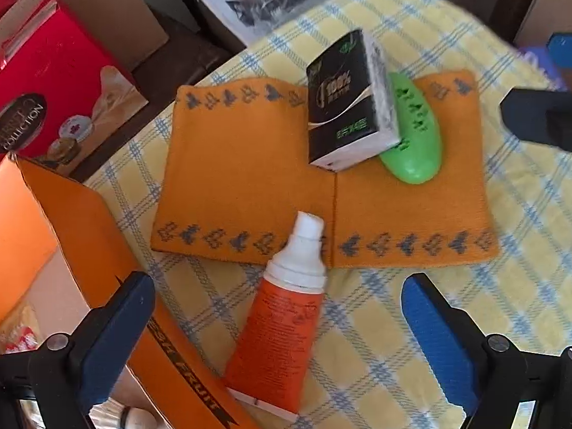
### I'd like to know the width of the orange tube located at (280, 339).
about 37 mm

